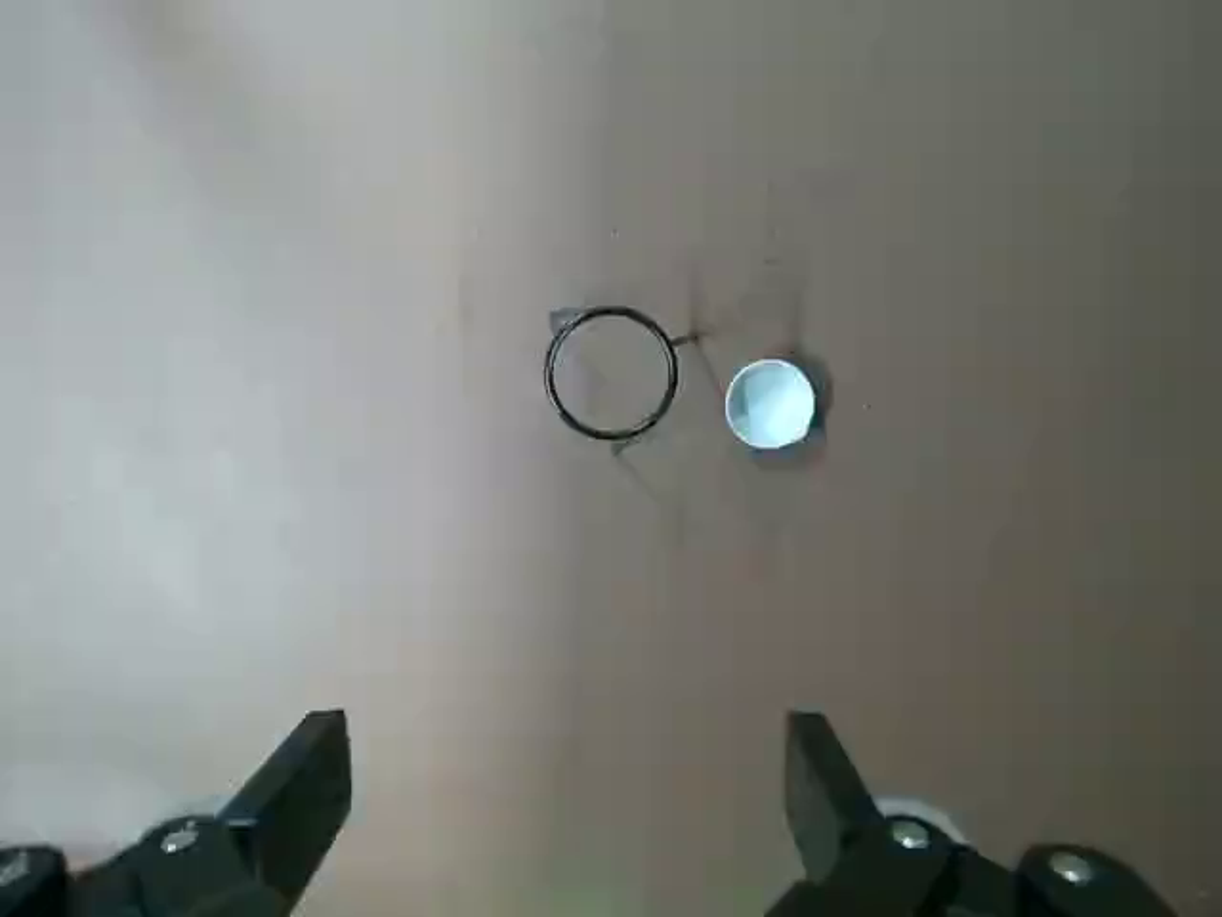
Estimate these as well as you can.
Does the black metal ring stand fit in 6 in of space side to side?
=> Yes
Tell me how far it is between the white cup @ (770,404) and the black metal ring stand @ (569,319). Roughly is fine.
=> The real-world distance between the white cup @ (770,404) and the black metal ring stand @ (569,319) is approximately 7 in.
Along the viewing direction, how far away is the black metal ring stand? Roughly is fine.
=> In this image, the depth of the black metal ring stand is roughly 23 in.
